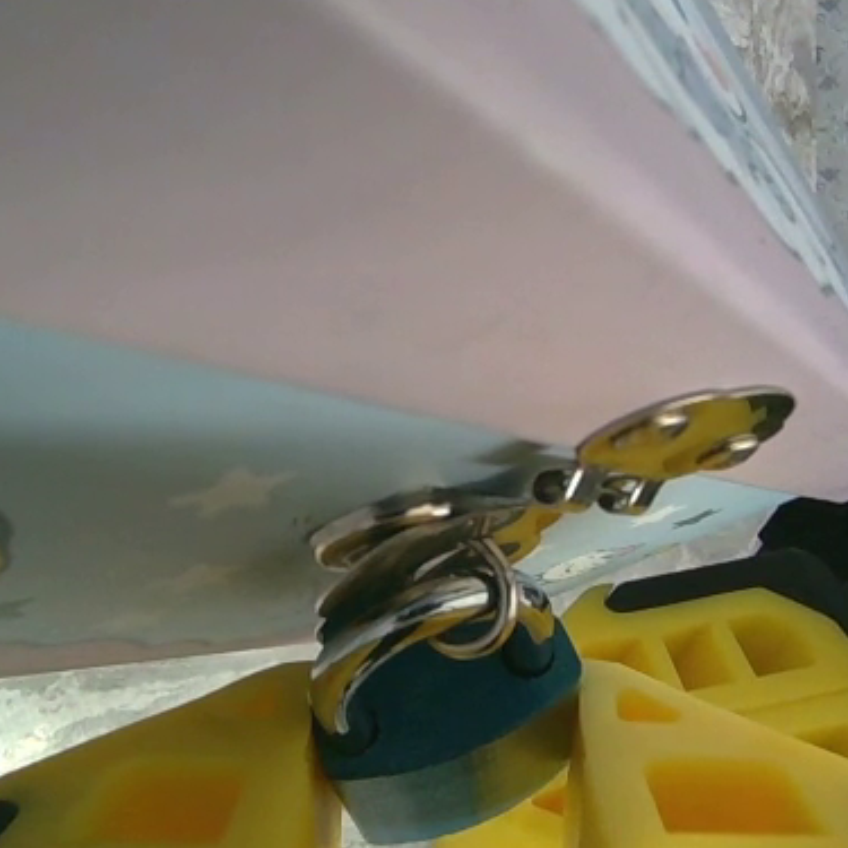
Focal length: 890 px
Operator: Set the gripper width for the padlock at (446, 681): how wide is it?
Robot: approximately 2.4 centimetres
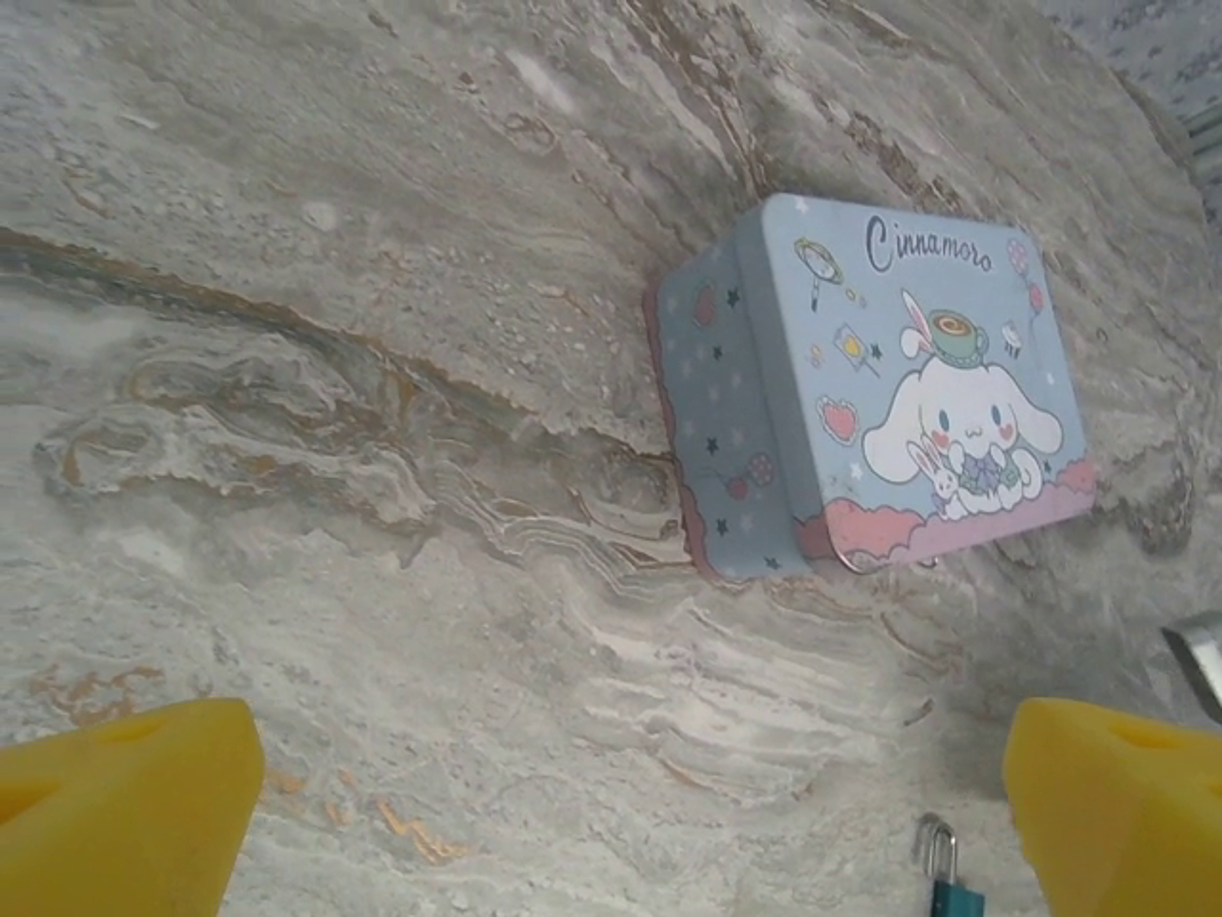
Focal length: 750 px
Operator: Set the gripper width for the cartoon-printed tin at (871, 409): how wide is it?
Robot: approximately 12.7 centimetres
